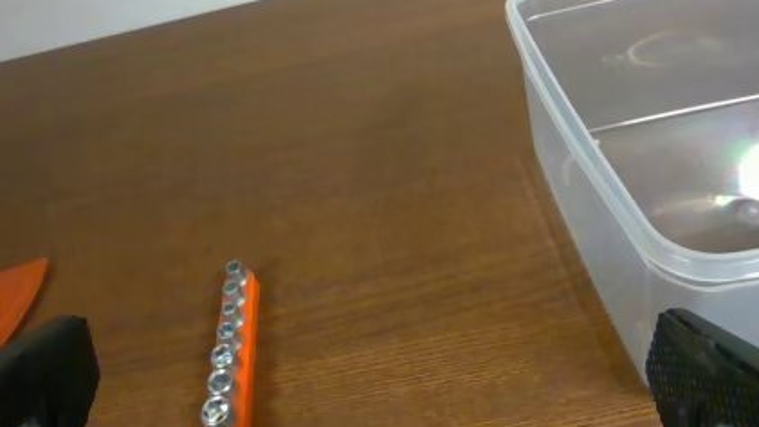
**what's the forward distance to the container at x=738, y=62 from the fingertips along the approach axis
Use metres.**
0.24

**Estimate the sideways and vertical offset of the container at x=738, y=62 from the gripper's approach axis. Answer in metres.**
right by 0.20 / down by 0.03

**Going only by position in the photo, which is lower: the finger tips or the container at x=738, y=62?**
the finger tips

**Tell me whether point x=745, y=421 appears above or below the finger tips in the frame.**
below

